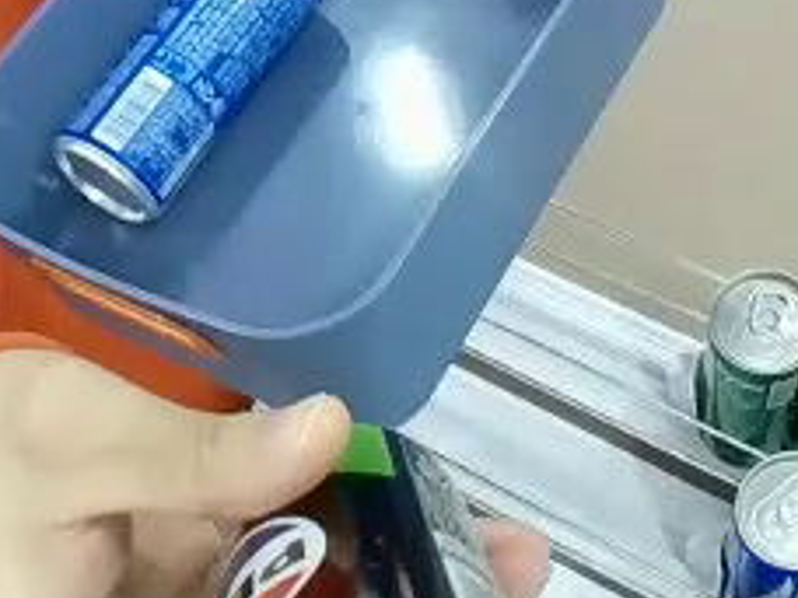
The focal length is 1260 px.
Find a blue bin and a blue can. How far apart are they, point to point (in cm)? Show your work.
Blue bin: pixel (334, 250), depth: about 49.3 cm
Blue can: pixel (232, 15), depth: about 49.5 cm
Offset across the image: about 10.5 cm
Depth offset = 49.5 - 49.3 = 0.2 cm
Total distance = sqrt(offset across the image^2 + depth offset^2) = sqrt(10.5^2 + 0.2^2) = 10.5 cm
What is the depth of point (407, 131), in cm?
51.5
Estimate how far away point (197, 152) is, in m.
0.504
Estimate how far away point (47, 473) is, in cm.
29.8
